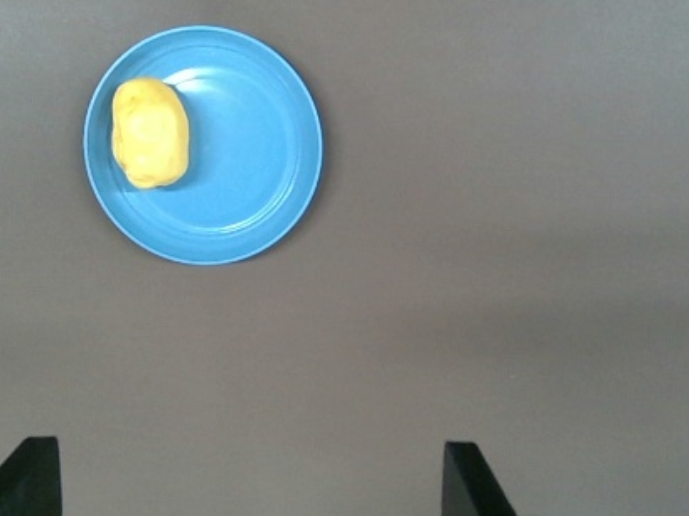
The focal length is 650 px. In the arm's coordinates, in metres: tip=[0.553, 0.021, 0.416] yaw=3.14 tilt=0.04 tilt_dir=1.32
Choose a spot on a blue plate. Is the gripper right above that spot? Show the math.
Blue plate: at (250, 181)
Spot straight below the gripper: (288, 213)
Error right in the image ≈ -0.032 m
Error up in the image ≈ 0.026 m
Image right, in the arm's axes = (cos(yaw), sin(yaw)) = (cos(3.14), sin(3.14)) = (-1.000, 0.002)
Image up, in the arm's axes = (-sin(yaw), cos(yaw)) = (-0.002, -1.000)
Move = error right × image right + error up × image up = -0.032 × (-1.000, 0.002) + 0.026 × (-0.002, -1.000) = (0.032, -0.026) m
Goal = tip + move = (0.553, 0.021) + (0.032, -0.026) = (0.585, -0.005) m
Length of the move = √(0.032² + (-0.026)²) = 0.041 m
Lined up (within 0.02 m)? 0.041 ≥ 0.02, so no
